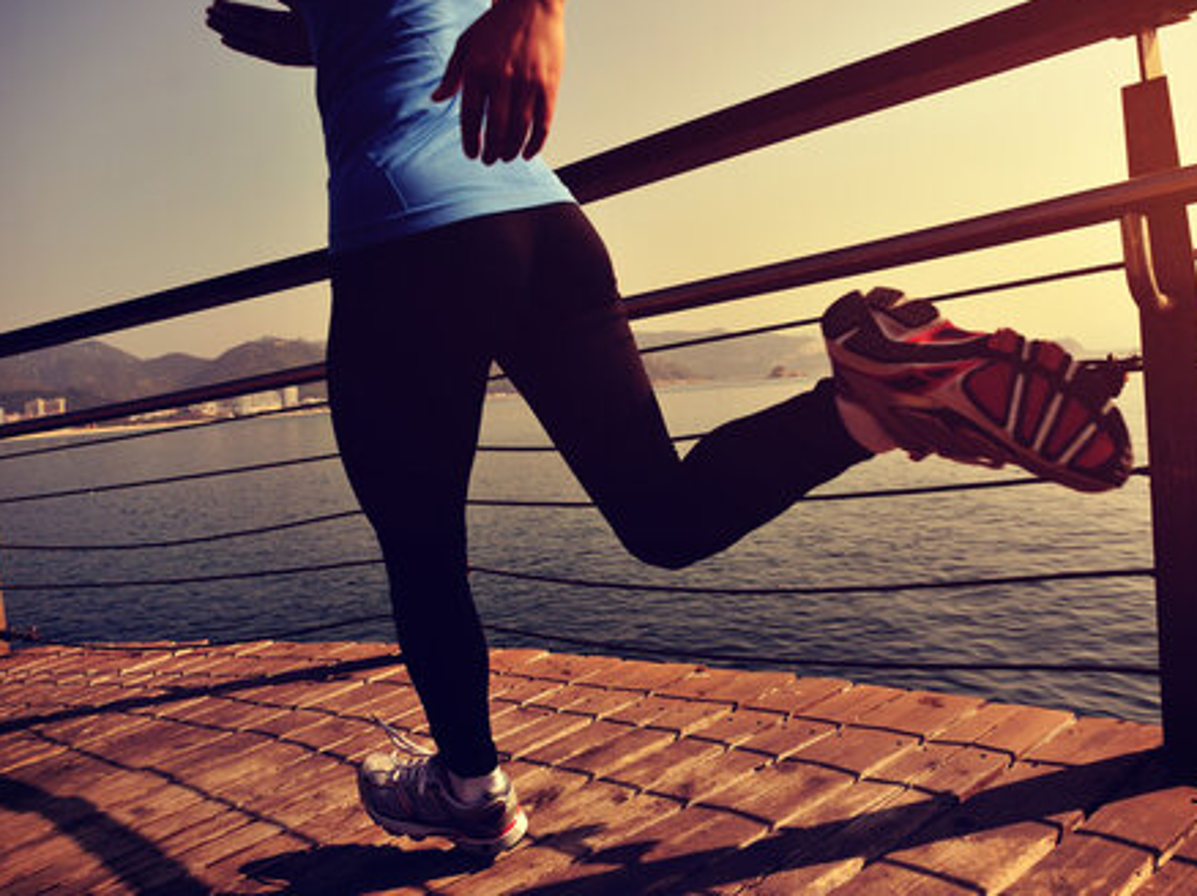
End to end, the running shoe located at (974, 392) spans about 30 cm.
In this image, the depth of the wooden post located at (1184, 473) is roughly 123 cm.
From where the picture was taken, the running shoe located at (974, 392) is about 93 cm away.
